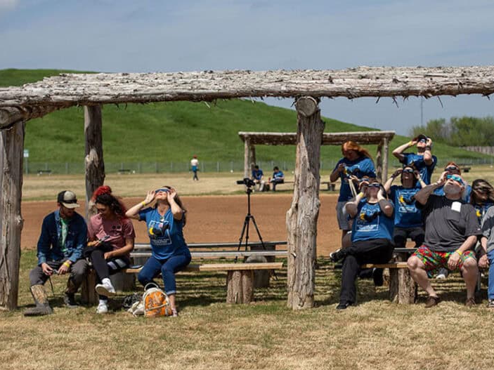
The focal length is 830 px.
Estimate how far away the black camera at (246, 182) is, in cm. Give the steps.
Edge pixels: (236, 182), (256, 182)
True size ≈ 28.0 cm
Size in pixels = 256 - 236 = 20 px
Depth = focal length * true size / size in pixels = 830 * 28.0 / 20 = 1162.0 cm
